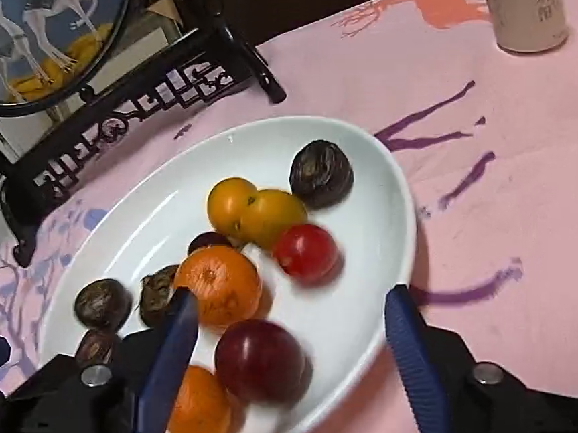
width of the red tomato at 305,250 (mm)? No need to be exact.

30

